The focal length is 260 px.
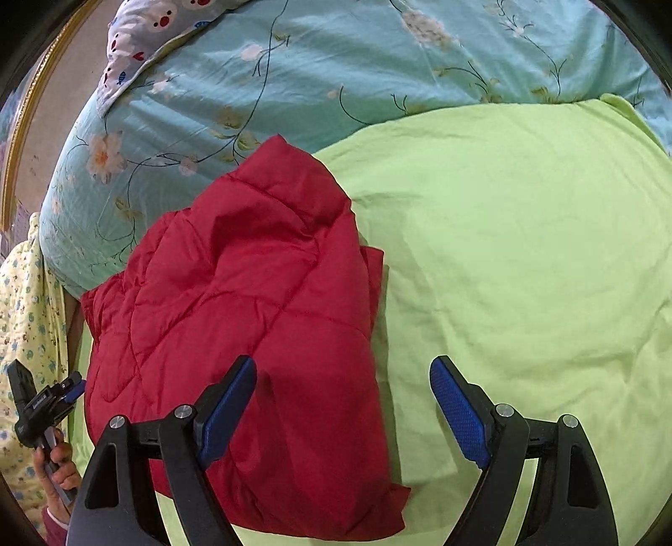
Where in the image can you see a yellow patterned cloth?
(24,319)

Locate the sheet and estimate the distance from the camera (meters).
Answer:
(526,253), 0.161 meters

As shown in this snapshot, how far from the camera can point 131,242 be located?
1.316 feet

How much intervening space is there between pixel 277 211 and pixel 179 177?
0.963 feet

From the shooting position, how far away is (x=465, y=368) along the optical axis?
0.489 feet

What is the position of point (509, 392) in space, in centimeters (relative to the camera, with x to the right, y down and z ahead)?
(10.5, 6.5, 12.5)

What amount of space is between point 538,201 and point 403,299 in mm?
158

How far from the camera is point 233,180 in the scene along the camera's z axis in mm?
181

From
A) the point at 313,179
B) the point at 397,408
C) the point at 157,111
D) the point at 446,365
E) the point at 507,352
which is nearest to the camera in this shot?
the point at 446,365

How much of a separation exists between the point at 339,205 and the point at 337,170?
139 mm

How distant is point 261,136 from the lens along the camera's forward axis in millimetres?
306

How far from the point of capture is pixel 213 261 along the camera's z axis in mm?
175

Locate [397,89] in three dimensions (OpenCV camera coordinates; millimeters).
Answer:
(77, -267, 266)

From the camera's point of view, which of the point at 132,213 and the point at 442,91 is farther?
the point at 132,213

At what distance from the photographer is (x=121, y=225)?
0.362 meters

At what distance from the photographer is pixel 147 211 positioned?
1.178 ft

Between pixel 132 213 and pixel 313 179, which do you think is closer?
pixel 313 179

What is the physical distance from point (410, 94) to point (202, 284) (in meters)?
0.341

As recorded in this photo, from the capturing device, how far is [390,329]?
191 millimetres
